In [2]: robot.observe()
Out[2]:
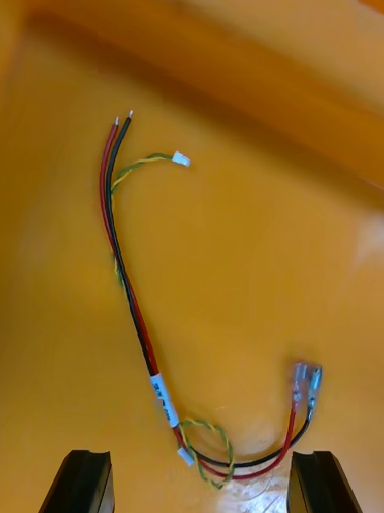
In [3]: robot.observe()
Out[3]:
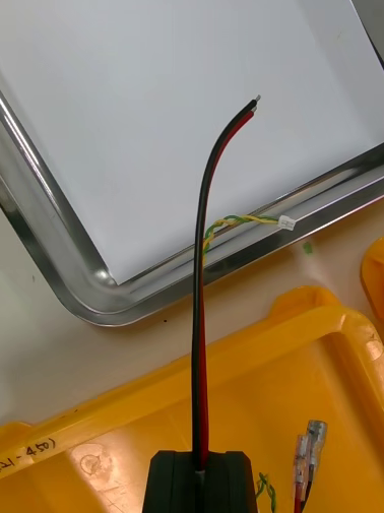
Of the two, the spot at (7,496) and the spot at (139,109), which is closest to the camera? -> spot at (139,109)
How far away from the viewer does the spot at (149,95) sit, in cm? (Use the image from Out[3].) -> 25.4
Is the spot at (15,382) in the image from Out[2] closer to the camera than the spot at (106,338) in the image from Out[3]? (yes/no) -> Yes
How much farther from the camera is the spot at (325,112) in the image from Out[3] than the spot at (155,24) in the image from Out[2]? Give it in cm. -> 14.0
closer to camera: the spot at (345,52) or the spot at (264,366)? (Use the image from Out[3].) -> spot at (345,52)
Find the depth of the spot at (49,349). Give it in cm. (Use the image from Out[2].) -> 17.1
